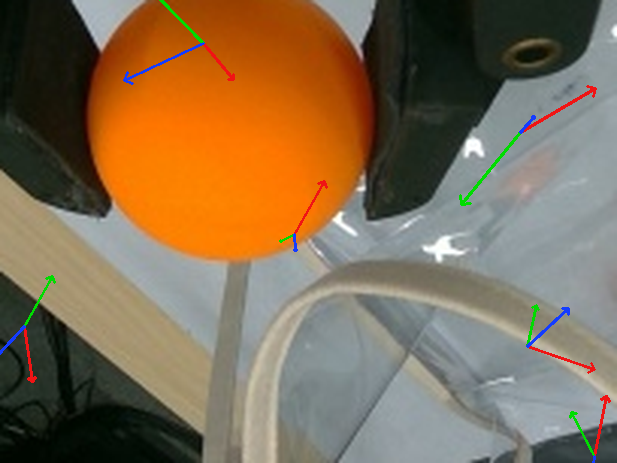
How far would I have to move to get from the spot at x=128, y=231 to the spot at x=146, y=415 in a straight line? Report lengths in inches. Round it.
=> Roughly 52 in
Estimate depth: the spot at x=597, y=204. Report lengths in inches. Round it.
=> Roughly 13 in
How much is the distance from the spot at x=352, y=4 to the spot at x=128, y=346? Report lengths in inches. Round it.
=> Roughly 12 in
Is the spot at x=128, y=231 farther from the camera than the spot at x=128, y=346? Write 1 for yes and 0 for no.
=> 0
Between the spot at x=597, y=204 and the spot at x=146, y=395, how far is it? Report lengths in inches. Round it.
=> Roughly 55 in
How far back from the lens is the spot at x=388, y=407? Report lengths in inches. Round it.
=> Roughly 18 in
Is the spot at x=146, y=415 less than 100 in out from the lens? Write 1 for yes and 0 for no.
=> 1
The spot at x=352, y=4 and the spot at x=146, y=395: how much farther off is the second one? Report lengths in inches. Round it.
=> Roughly 50 in
